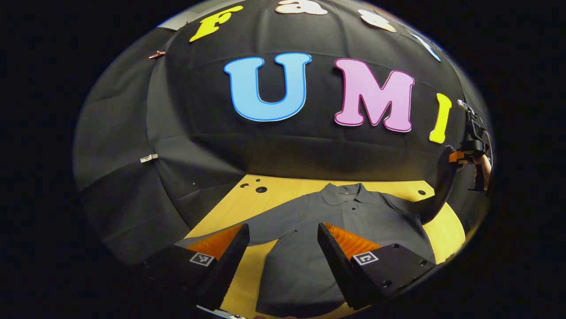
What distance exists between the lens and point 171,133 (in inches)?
21.65

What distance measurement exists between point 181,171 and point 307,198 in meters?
0.641

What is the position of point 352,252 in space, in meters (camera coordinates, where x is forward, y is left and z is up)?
(0.082, -0.056, -0.081)

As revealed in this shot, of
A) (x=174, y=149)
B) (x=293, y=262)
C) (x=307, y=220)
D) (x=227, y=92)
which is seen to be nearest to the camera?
(x=293, y=262)

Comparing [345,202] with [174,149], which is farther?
[174,149]

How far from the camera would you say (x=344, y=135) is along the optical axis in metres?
0.511

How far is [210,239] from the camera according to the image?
0.105 m

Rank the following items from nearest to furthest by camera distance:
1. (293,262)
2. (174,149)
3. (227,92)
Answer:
(293,262) → (227,92) → (174,149)

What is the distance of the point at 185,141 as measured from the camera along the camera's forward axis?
23.98 inches

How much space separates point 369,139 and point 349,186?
258 millimetres

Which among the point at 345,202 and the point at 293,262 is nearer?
the point at 293,262

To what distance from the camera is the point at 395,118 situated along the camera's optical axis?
0.403 metres

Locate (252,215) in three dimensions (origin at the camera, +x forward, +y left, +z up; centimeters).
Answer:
(47.0, 10.8, -21.2)

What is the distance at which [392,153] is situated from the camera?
502 mm

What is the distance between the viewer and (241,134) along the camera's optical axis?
23.30 inches

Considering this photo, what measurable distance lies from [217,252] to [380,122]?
62.0cm

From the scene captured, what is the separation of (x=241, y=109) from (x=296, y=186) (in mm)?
453

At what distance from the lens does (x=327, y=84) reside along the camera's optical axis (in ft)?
1.368

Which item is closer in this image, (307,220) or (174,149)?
(307,220)

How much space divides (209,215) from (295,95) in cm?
61.0

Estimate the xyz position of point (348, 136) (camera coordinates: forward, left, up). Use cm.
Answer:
(50.9, -26.0, 11.8)

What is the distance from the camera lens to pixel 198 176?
2.189 ft

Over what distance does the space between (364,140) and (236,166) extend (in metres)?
0.626
